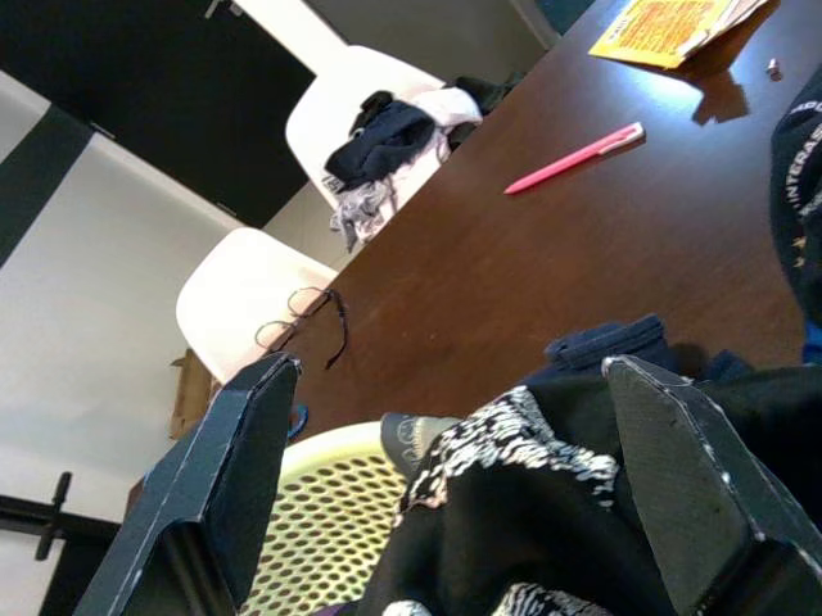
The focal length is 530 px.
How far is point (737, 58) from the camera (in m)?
0.375
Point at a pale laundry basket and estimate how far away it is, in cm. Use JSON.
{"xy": [341, 487], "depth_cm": 33.4}
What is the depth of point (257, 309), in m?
0.849
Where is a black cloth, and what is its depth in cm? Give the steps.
Position in the image: (387, 144)
Opposite edges: (342, 183), (422, 111)
Apparent span = √((422 - 342)² + (183 - 111)²) = 108 px
Actual span ≈ 19.0 cm
Distance = focal length · actual span / apparent span = 530 · 19.0 / 108 = 93.2 cm
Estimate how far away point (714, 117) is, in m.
0.364
